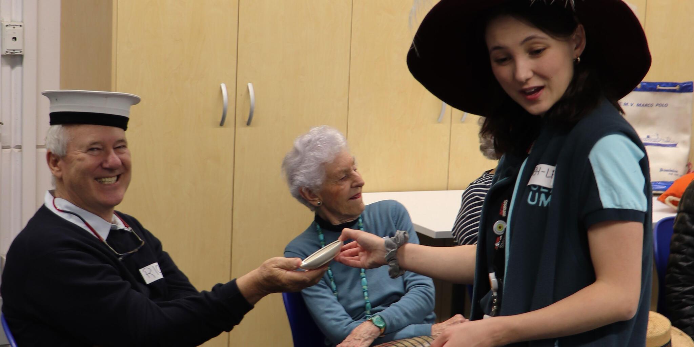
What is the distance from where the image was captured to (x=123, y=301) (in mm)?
1637

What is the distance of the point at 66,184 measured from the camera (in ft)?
5.89

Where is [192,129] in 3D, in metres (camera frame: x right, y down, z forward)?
(-0.70, -0.20, 2.94)

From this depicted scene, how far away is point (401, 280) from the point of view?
2211 millimetres

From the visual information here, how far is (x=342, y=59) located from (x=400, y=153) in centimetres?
61

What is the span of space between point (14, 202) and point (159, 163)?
86cm

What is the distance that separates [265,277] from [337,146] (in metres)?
0.67

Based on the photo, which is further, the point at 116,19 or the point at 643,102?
the point at 643,102

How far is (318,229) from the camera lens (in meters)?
2.23

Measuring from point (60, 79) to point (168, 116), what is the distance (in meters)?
0.77

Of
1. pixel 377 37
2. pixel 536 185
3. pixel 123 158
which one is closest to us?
pixel 536 185

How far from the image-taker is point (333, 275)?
2.15 metres

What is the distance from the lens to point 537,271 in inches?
41.5

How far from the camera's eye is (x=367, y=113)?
3.36 metres

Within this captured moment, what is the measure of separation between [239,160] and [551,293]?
2.19 m

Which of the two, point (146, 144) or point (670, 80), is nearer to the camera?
point (146, 144)

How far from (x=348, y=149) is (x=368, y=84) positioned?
1087 millimetres

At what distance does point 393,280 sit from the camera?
2.19m

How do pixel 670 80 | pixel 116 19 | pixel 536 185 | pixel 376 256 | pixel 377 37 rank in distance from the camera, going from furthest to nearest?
pixel 670 80 → pixel 377 37 → pixel 116 19 → pixel 376 256 → pixel 536 185

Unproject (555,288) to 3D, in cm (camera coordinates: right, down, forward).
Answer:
(33, 18, 103)

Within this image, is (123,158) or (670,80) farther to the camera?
(670,80)

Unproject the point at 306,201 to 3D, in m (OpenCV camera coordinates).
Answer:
(-0.14, 0.10, 2.29)

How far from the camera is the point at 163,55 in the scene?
282 cm
